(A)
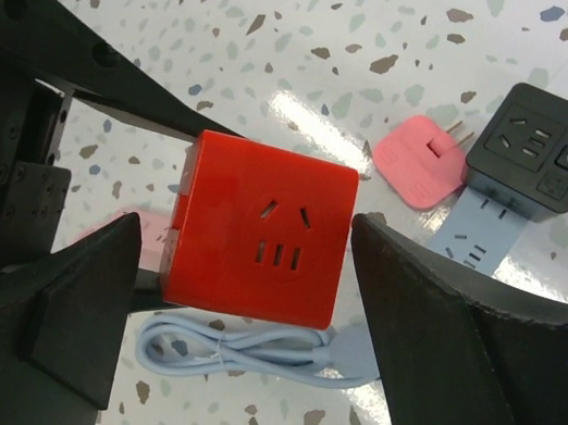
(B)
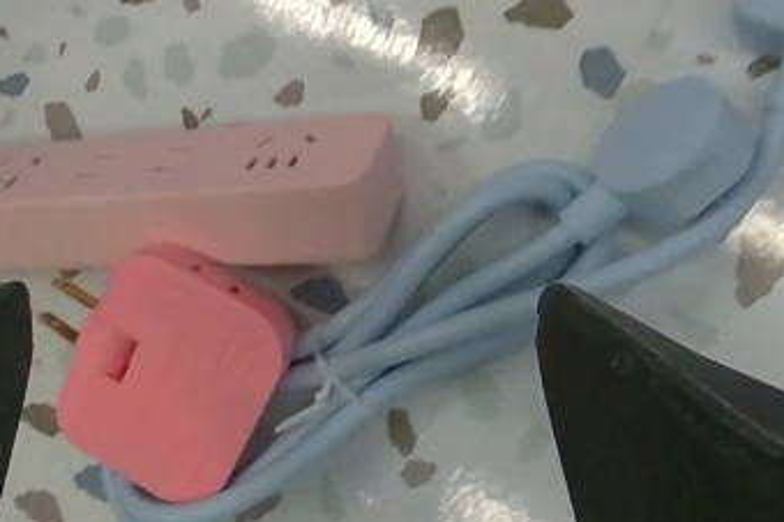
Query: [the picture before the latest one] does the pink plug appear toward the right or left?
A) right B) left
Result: A)
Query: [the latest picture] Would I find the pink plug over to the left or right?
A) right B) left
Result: B)
